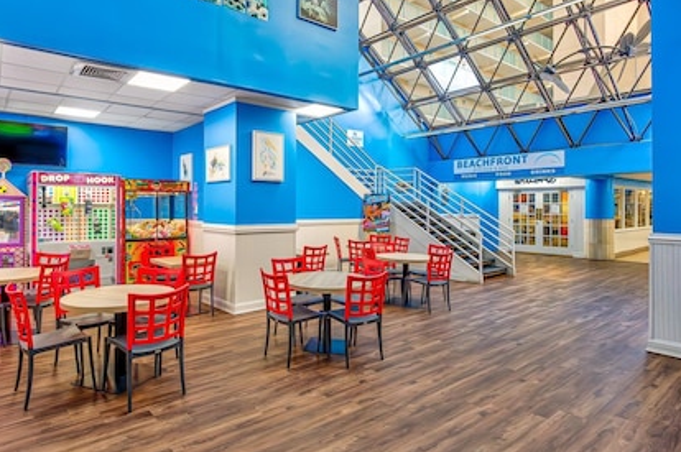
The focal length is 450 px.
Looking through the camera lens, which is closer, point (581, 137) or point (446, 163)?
point (581, 137)

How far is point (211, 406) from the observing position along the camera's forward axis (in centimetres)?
351

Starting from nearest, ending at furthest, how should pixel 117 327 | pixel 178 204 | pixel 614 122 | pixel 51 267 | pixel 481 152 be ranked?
pixel 117 327
pixel 51 267
pixel 178 204
pixel 614 122
pixel 481 152

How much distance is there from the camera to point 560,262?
1342 centimetres

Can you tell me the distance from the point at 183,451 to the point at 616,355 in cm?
445

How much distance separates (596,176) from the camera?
1275cm

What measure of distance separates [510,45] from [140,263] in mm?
10591

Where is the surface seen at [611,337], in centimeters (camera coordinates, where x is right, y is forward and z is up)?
(320, 579, -130)

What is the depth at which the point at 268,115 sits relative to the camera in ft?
21.8

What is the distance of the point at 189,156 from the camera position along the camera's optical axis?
804cm

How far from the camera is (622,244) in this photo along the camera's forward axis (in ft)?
49.1

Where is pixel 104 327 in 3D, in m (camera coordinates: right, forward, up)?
(-2.91, 5.43, -1.24)

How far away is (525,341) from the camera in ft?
18.2

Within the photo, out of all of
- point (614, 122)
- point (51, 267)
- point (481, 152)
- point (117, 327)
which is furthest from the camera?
point (481, 152)

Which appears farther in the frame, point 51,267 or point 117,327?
point 51,267

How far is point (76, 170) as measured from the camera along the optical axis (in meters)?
7.52

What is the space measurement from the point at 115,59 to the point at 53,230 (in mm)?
3091

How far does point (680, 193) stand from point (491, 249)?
700 centimetres

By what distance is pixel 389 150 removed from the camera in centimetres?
1499

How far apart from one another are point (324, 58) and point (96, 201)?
13.6ft

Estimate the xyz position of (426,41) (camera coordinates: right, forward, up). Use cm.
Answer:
(254, 1322, 555)

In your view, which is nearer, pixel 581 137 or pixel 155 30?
pixel 155 30

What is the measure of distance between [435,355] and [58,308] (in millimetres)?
3677
